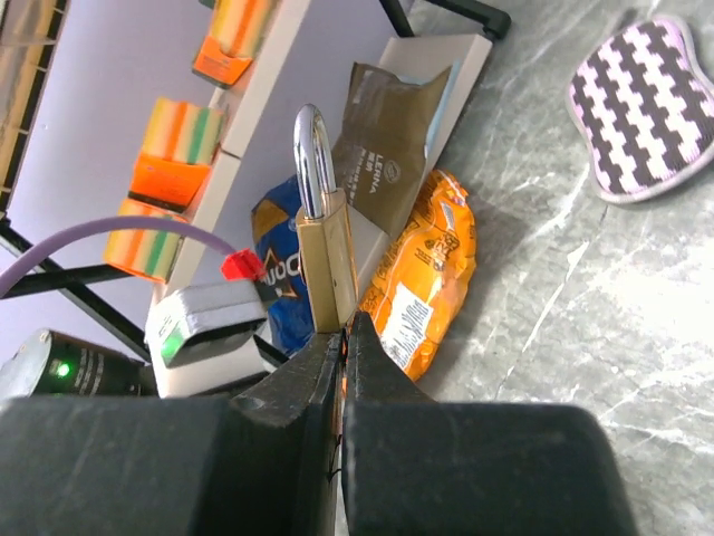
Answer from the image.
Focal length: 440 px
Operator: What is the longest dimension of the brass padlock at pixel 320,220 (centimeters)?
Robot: 6.0 centimeters
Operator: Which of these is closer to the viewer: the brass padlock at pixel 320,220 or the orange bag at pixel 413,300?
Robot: the brass padlock
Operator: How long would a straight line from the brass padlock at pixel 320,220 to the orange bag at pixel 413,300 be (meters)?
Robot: 0.320 meters
